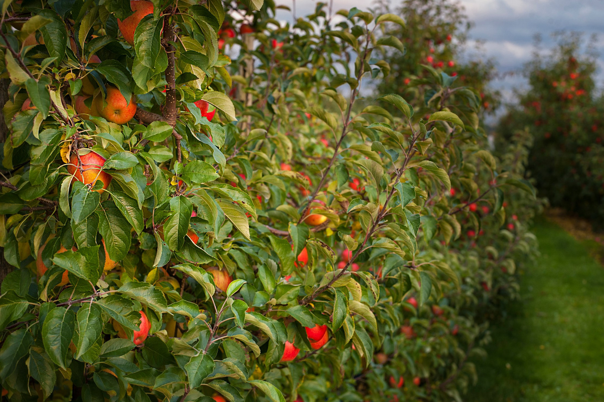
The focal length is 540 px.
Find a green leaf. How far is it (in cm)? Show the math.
Position in the image: (58, 335)
Endpoints: (57, 365), (60, 307)
Apparent size = √((60 - 57)² + (365 - 307)²) = 58 px
Physical size ≈ 10.0 cm
Distance = focal length × physical size / apparent size = 540 × 10.0 / 58 = 93.1 cm
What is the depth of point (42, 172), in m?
0.966
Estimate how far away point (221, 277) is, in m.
1.347
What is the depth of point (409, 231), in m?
1.204
